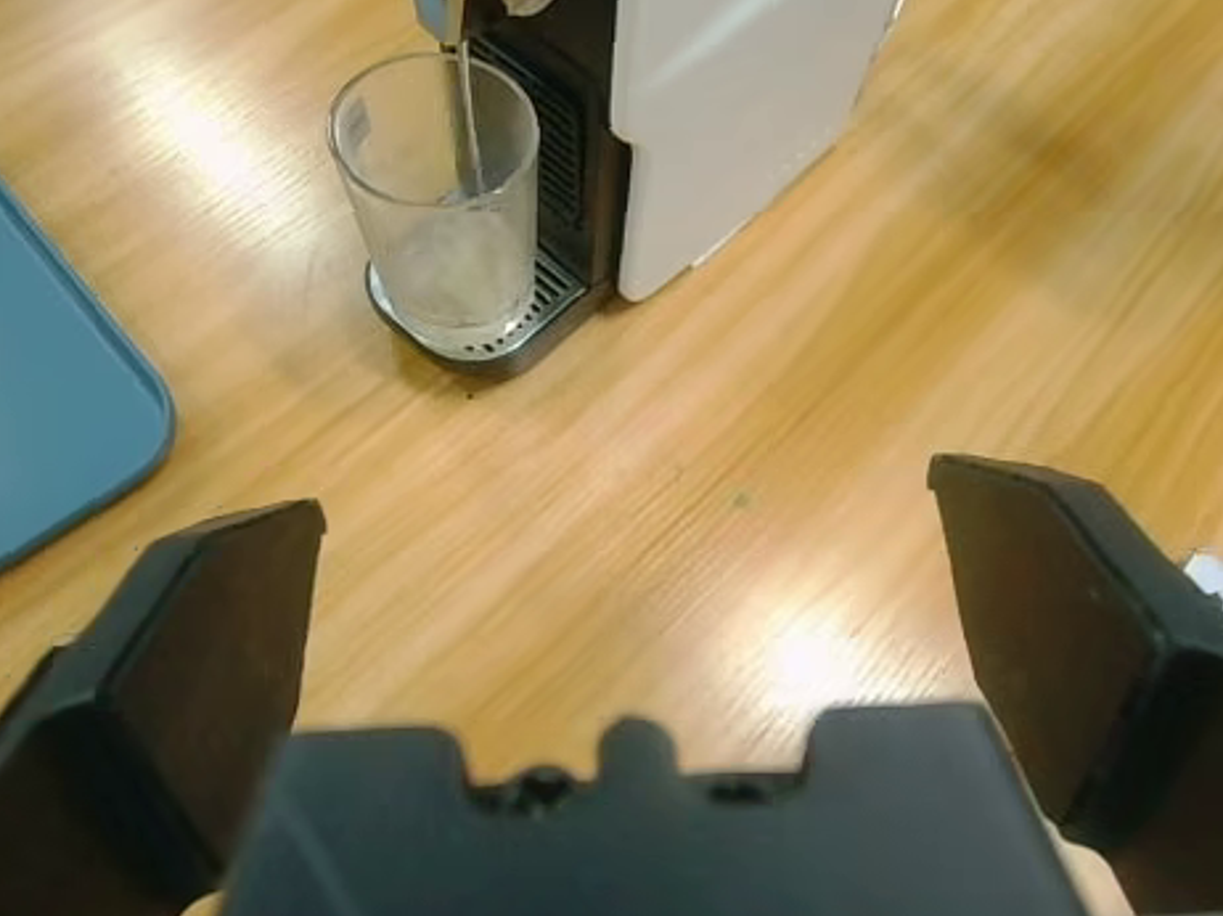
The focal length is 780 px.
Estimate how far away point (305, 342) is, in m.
0.36
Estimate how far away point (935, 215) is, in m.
0.43
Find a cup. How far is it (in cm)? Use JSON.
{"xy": [430, 131], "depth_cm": 31.2}
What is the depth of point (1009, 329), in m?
0.40
